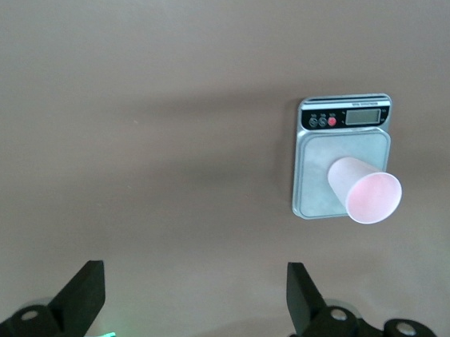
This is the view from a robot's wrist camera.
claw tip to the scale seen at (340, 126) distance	379 millimetres
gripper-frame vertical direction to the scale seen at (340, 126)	up
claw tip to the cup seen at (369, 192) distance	326 millimetres
